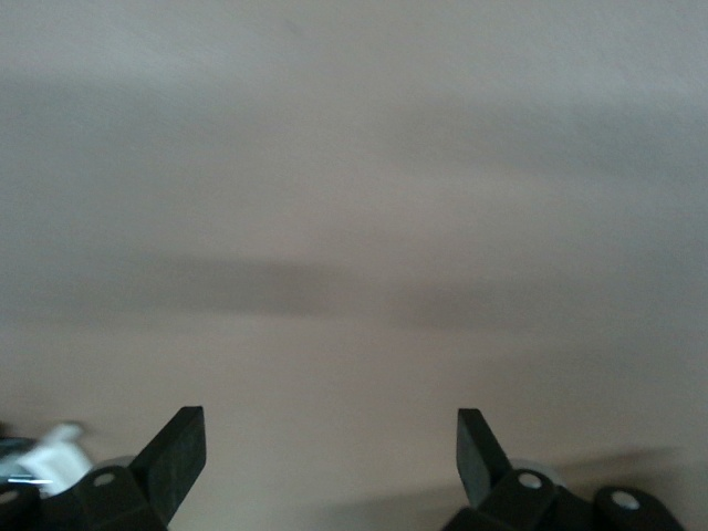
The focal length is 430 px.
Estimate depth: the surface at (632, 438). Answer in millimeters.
About 302 millimeters.
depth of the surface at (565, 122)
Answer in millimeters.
About 220 millimeters.
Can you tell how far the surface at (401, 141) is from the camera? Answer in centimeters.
About 22.6 centimeters.
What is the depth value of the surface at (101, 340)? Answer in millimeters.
About 280 millimeters.
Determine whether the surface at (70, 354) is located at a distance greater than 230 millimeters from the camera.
Yes.
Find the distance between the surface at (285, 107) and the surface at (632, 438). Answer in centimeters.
About 32.0 centimeters.
